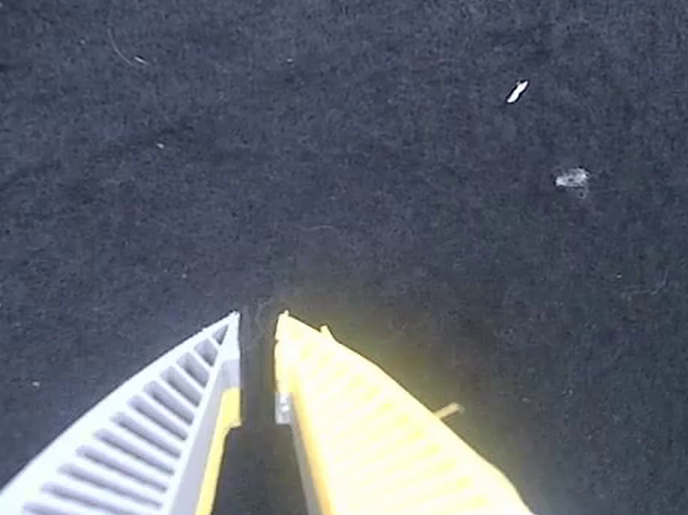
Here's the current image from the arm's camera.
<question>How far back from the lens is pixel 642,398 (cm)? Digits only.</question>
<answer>19.6</answer>
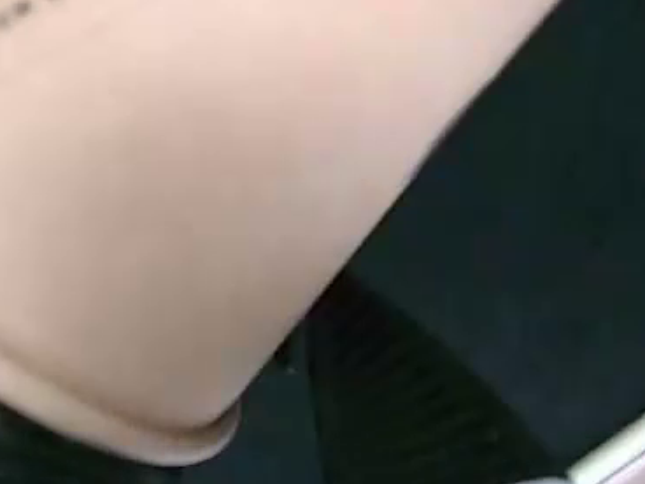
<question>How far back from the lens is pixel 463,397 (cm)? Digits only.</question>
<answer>10.1</answer>
